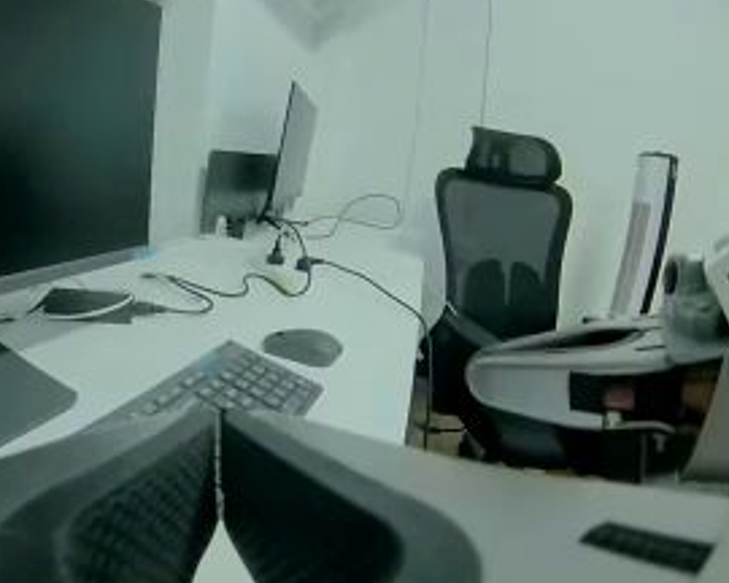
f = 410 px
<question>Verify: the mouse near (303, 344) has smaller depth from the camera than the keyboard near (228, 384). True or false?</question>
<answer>false</answer>
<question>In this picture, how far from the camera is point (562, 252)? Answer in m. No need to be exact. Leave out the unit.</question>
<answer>1.46</answer>
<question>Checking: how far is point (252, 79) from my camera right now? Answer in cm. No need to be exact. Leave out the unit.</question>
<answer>120</answer>
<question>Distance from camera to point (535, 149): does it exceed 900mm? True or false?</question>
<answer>true</answer>
